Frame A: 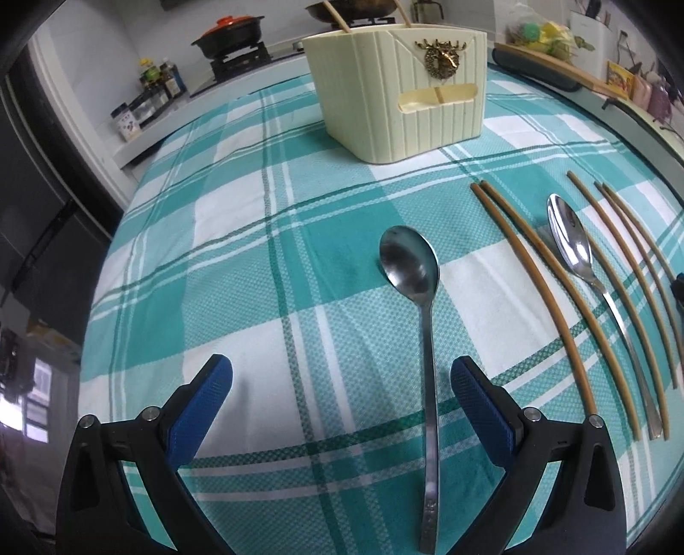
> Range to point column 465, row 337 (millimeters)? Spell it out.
One hundred twenty-seven millimetres
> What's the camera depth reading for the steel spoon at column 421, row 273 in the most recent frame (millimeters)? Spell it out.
One hundred forty-six millimetres
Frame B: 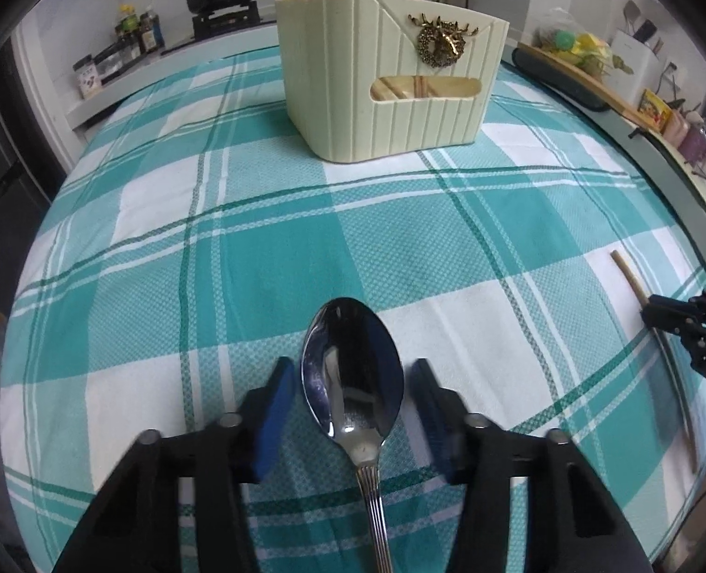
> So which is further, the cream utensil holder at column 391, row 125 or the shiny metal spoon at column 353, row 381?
The cream utensil holder
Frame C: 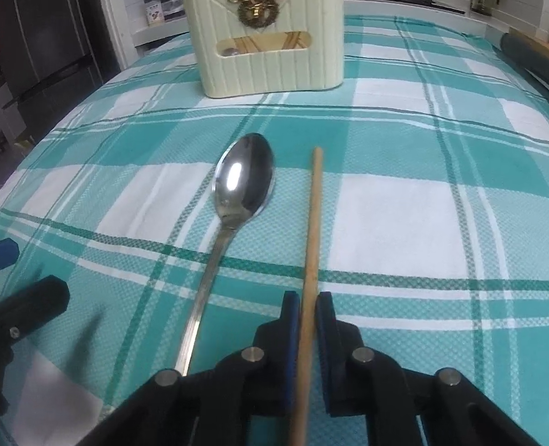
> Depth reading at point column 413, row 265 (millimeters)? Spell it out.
One hundred twenty-nine millimetres
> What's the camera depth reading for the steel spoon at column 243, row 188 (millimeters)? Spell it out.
One hundred sixty-three millimetres
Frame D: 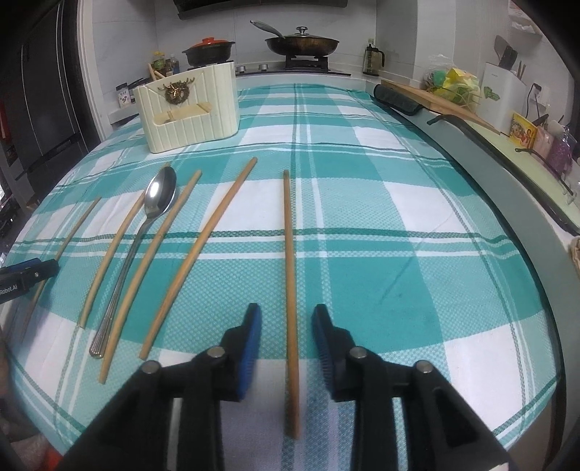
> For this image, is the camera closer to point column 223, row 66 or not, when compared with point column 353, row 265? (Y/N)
N
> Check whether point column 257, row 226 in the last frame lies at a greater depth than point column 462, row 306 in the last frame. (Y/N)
Y
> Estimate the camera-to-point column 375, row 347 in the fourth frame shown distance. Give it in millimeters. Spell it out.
One hundred eleven millimetres
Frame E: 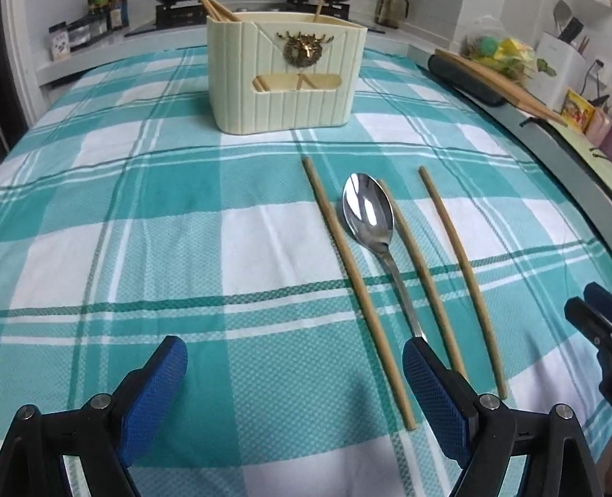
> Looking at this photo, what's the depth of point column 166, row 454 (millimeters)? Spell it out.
One hundred six millimetres
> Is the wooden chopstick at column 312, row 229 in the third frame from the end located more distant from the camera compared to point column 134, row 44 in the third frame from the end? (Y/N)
N
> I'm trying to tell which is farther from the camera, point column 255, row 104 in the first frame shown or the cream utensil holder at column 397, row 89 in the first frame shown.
Point column 255, row 104 in the first frame shown
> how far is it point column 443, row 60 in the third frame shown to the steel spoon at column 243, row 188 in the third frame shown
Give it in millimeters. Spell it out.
Three hundred ninety-four millimetres
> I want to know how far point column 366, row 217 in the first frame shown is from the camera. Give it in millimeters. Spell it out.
One hundred eighty-six millimetres
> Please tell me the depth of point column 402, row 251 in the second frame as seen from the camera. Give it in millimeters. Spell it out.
One hundred fifty-four millimetres
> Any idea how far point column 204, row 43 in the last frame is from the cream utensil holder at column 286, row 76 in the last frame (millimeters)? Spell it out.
Four hundred eighty-eight millimetres
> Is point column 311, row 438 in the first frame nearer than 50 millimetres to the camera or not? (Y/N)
N
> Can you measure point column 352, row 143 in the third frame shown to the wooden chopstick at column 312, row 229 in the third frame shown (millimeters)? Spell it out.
Eighty-eight millimetres
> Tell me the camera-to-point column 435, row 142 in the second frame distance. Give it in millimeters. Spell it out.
Two hundred four millimetres
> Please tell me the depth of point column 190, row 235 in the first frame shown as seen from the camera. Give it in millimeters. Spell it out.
Two hundred twenty-one millimetres
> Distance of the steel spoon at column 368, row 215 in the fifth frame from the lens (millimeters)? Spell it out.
Two hundred nine millimetres
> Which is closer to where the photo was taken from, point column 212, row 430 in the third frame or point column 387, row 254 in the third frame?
Point column 212, row 430 in the third frame
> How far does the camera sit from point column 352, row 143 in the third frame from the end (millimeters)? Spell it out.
One hundred ninety-nine millimetres
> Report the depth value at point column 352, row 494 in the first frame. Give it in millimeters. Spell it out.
Ninety-five millimetres
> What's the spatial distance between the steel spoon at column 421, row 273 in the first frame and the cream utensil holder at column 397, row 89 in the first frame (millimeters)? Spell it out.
One hundred forty-five millimetres
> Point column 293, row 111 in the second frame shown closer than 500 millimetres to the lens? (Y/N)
Y
